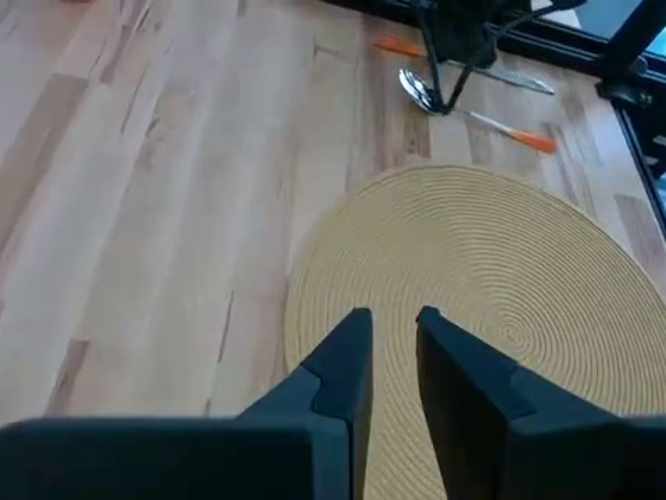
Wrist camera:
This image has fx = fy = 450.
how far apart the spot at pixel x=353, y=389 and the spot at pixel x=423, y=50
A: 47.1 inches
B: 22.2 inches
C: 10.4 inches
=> B
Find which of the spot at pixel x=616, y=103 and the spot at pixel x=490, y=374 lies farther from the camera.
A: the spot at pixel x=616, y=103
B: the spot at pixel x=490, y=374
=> A
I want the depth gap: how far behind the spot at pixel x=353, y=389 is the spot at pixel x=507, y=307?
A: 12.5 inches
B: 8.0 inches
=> A
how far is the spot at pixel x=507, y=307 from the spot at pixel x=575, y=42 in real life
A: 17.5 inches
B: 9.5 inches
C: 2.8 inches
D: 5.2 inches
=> A
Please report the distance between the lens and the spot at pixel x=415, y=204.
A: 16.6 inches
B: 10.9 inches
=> A
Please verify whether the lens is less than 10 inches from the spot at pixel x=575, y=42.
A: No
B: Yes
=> A
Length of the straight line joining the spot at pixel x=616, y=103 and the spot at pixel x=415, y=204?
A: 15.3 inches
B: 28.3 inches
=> A
